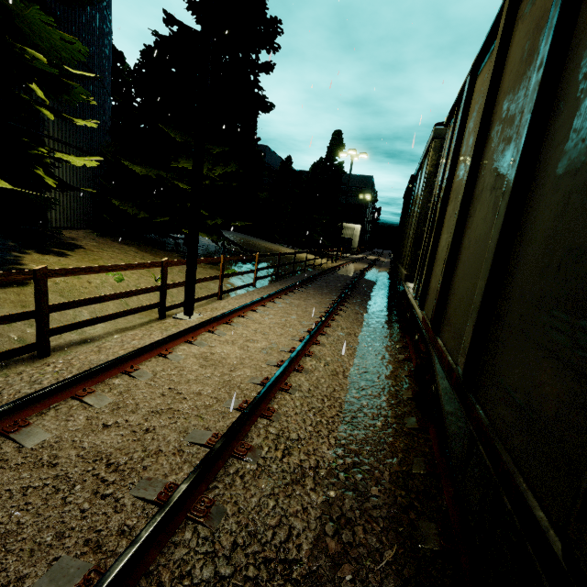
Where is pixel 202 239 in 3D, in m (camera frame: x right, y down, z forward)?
(-5.84, -3.44, 18.80)

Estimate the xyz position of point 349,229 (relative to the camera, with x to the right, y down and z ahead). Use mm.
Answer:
(10120, -11436, 52656)

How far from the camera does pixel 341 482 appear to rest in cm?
287

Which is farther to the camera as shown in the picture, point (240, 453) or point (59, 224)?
point (59, 224)

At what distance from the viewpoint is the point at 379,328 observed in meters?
8.12

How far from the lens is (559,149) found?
4.20 feet

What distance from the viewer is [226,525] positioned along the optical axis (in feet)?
7.34

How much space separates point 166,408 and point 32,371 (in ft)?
7.15

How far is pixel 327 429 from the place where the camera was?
364 cm

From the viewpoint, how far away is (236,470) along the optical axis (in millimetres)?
2727

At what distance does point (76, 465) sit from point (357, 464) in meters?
2.66

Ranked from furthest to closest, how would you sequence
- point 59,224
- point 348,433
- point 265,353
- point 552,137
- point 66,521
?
point 59,224, point 265,353, point 348,433, point 66,521, point 552,137

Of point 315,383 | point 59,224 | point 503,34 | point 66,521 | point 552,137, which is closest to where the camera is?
point 552,137

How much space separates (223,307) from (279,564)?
6482mm

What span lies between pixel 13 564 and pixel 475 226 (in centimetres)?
390

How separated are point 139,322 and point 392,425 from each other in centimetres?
557

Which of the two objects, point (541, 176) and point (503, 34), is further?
point (503, 34)

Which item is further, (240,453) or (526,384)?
(240,453)

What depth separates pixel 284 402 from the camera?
12.9 feet

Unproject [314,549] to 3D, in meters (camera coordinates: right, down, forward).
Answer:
(0.16, 1.95, 2.24)

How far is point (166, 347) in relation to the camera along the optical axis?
496 centimetres

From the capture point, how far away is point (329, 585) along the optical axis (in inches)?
78.4

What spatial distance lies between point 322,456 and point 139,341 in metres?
3.81
